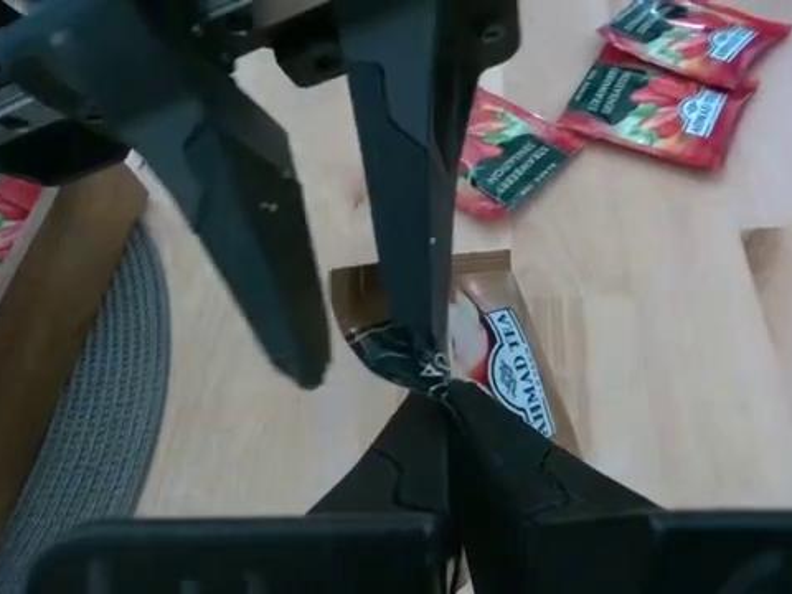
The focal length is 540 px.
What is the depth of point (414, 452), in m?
0.07
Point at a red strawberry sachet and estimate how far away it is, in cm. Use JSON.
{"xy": [518, 150], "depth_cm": 25.7}
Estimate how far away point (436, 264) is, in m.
0.10
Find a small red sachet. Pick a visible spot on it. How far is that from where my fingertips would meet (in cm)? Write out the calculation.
Where the fingertips would meet: pixel (438, 396), depth ≈ 11.0 cm
Small red sachet: pixel (639, 108), depth ≈ 25.5 cm
Forward = object depth − fingertip depth = 25.5 − 11.0 = 14.5 cm
Right of the fingertips ≈ 11.0 cm
Down from the fingertips ≈ -11.3 cm
Distance = √(forward² + right² + down²) = √(14.5² + 11.0² + (-11.3)²) = 21.4 cm
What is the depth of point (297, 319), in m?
0.10
